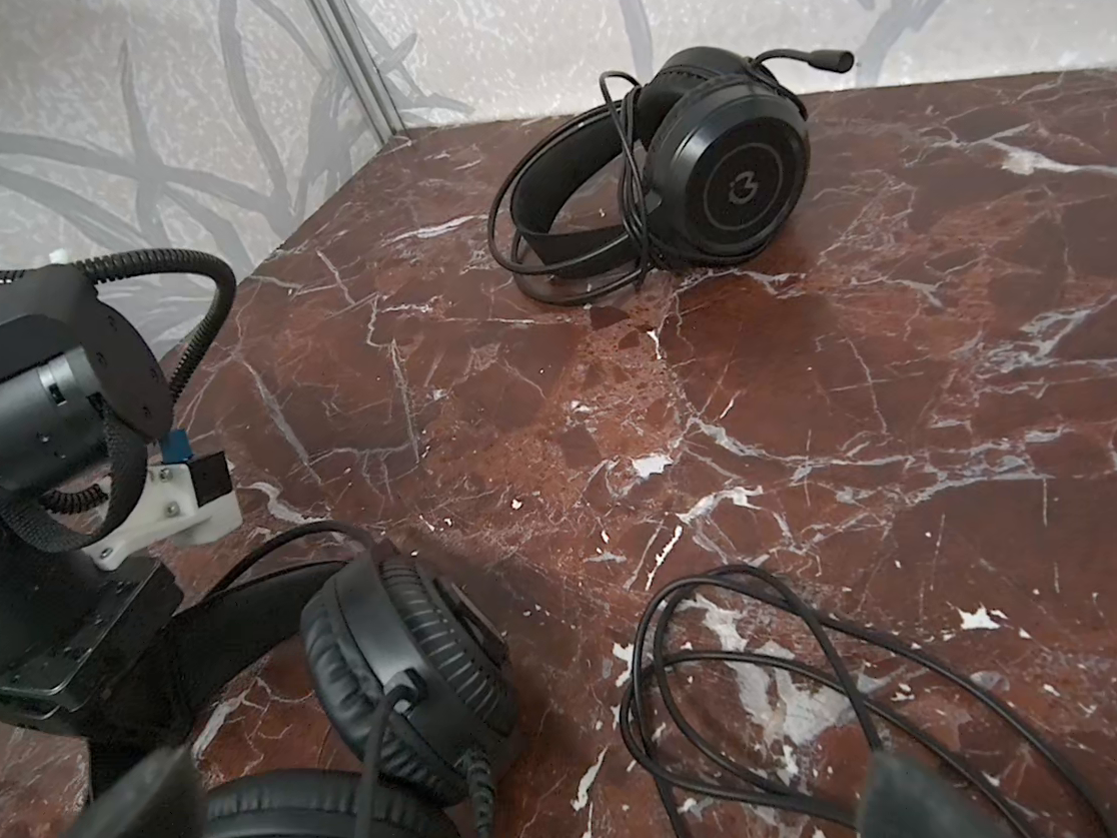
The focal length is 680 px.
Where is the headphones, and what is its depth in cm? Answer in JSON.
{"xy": [716, 122], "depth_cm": 38.9}
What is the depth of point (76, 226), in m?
0.68
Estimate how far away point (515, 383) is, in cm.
45.3
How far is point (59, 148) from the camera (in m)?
0.66
